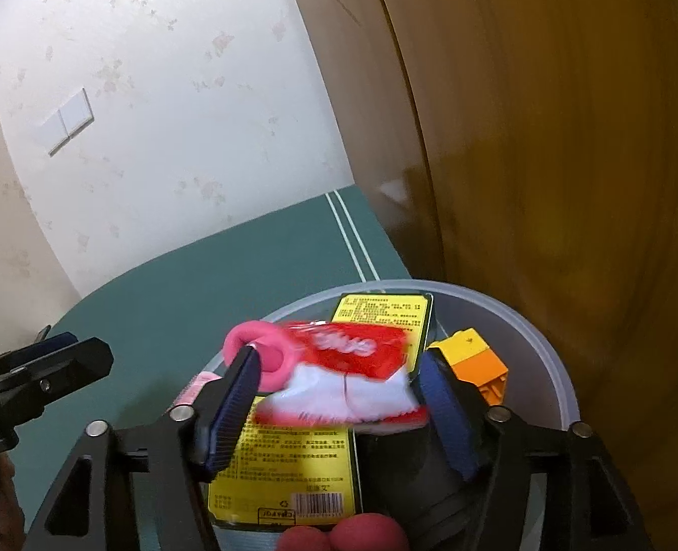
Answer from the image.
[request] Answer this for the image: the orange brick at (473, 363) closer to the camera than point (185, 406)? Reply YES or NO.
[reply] NO
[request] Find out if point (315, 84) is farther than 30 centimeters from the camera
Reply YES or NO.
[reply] YES
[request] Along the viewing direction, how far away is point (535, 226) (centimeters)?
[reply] about 12.6 centimeters
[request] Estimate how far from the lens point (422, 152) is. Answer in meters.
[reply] about 0.230 meters
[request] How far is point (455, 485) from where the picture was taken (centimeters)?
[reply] about 8.0 centimeters
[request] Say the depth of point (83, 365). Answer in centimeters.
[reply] about 9.8 centimeters
